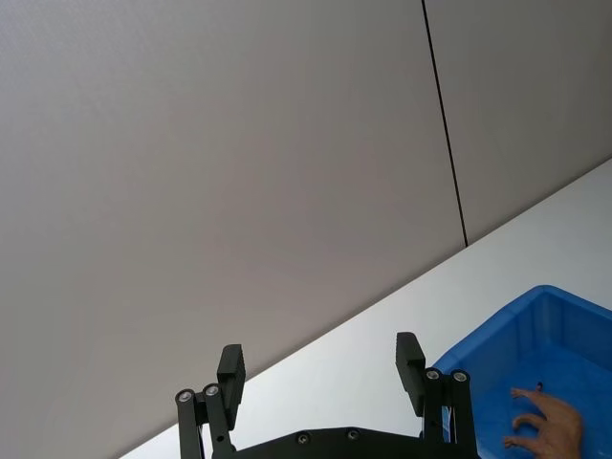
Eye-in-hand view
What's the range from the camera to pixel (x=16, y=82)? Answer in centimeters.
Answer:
Around 29.4 centimeters.
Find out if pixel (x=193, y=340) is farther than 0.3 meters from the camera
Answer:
Yes.
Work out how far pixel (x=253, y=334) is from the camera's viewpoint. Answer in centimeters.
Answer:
That's 44.7 centimeters.
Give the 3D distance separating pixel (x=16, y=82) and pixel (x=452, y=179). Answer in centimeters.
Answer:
It's about 48.1 centimeters.
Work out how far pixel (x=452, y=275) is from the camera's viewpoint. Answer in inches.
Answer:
About 20.0 inches from the camera.
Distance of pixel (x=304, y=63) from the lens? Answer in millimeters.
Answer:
Its depth is about 385 millimeters.
